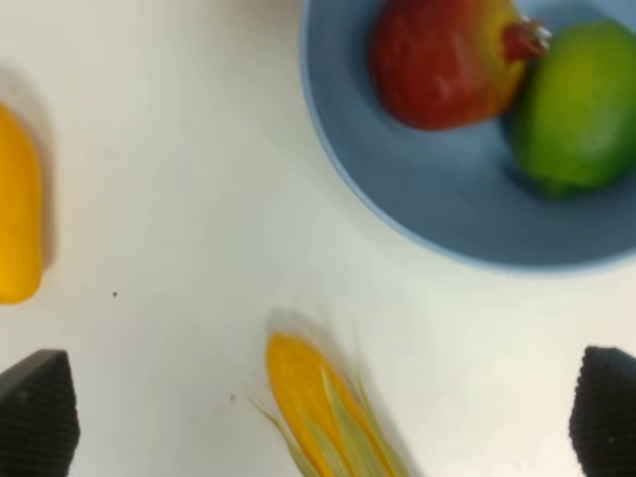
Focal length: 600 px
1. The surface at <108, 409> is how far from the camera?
About 355 millimeters
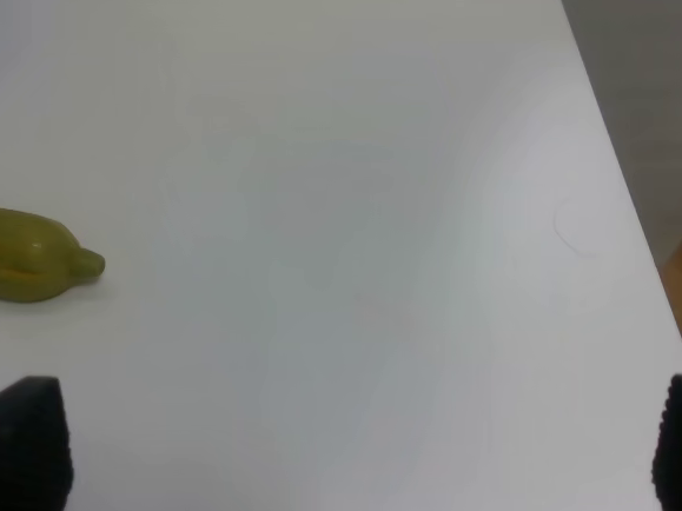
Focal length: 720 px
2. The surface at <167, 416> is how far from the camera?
About 403 millimeters
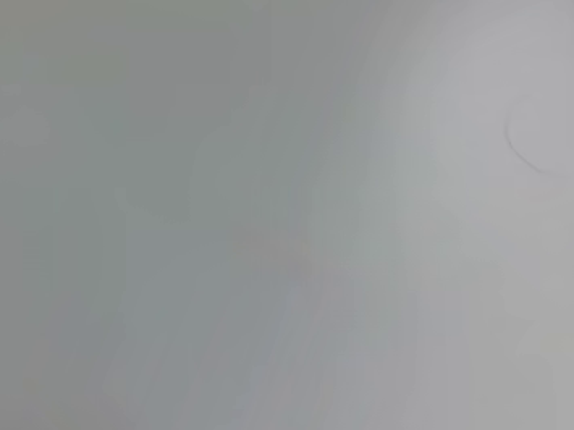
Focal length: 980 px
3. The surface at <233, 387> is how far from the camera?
About 406 millimeters
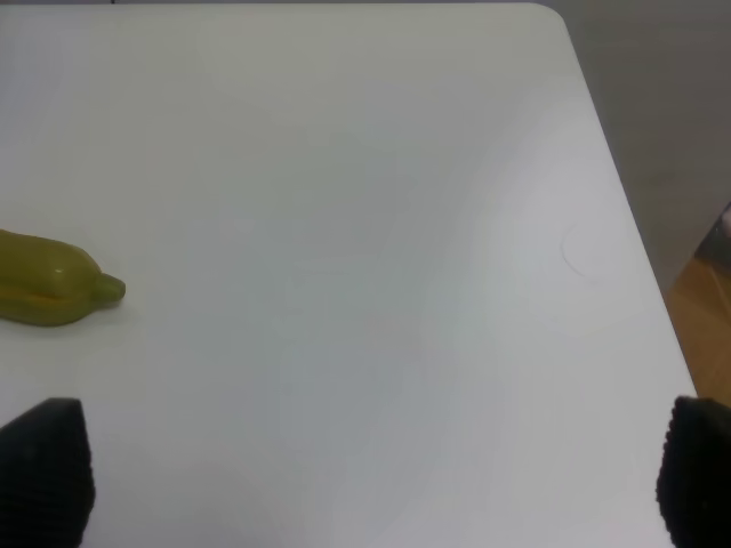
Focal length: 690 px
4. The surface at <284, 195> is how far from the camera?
About 521 millimeters
